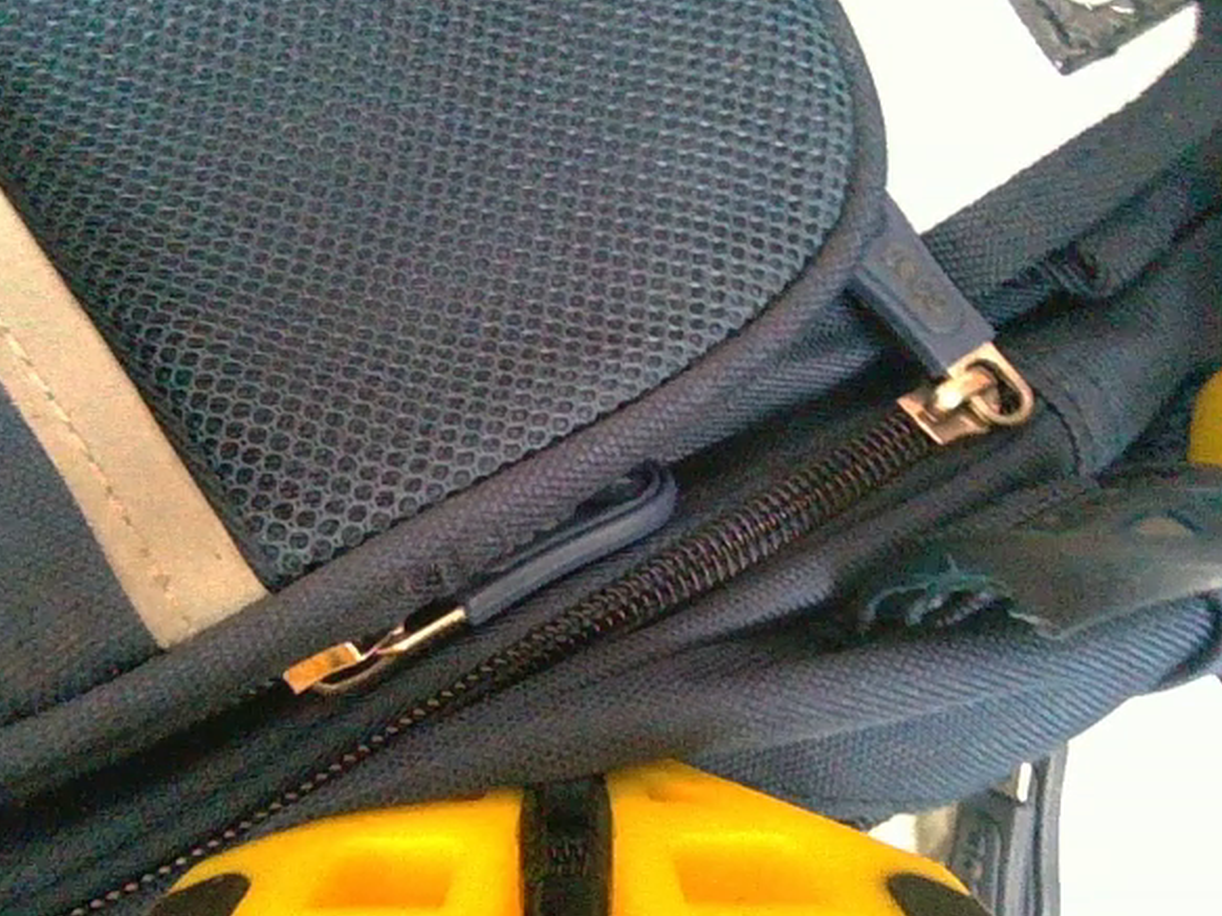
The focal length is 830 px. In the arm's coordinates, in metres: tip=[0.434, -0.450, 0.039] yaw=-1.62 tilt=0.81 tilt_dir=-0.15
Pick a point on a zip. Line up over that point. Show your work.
Zip: at (726, 552)
Going straight down, the gripper lands at: (566, 786)
Gap right in the picture ≈ 0.016 m
Gap up in the picture ≈ 0.024 m
Picture right, in the arm's axes = (cos(yaw), sin(yaw)) = (cos(-1.62), sin(-1.62)) = (-0.049, -0.999)
Picture up, in the arm's axes = (-sin(yaw), cos(yaw)) = (0.999, -0.049)
Move = gap right × picture right + gap up × picture up = 0.016 × (-0.049, -0.999) + 0.024 × (0.999, -0.049) = (0.023, -0.017) m
Target = tip + move = (0.434, -0.450) + (0.023, -0.017) = (0.457, -0.467) m
Length of the move = √(0.023² + (-0.017)²) = 0.029 m
Lined up before the move (within 0.02 m)? 0.029 ≥ 0.02, so no
